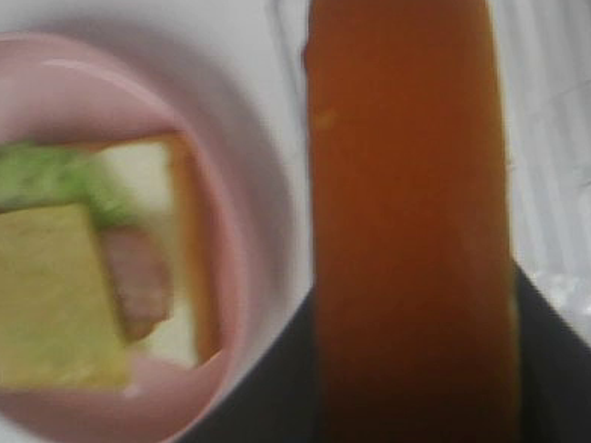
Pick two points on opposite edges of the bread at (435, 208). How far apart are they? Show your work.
Physical size ≈ 1.9 cm
Edge pixels: (313, 214), (505, 205)
Apparent size = √((505 − 313)² + (214 − 205)²) = 192 px
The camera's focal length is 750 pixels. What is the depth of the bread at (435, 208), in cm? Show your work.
Distance = focal length × physical size / apparent size = 750 × 1.9 / 192 = 7.4 cm
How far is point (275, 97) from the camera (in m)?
0.345
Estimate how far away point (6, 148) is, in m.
0.363
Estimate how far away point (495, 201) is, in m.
0.074
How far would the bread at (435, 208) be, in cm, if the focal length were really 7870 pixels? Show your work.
Distance = focal length × physical size / apparent size = 7870 × 1.9 / 192 = 77.9 cm
